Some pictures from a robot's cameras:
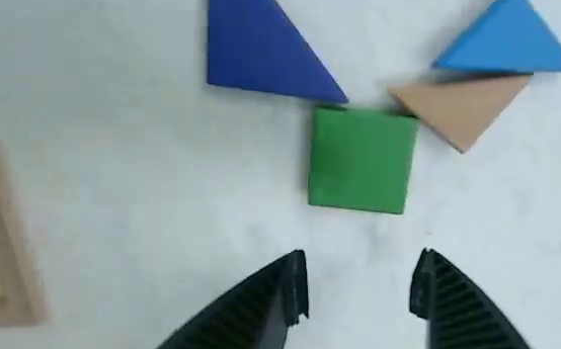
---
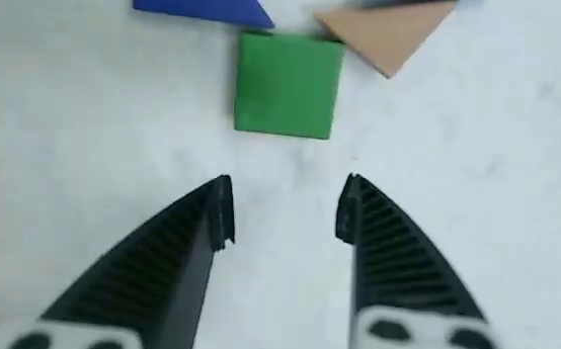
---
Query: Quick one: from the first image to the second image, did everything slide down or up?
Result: Up
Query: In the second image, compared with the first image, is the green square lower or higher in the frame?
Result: Higher
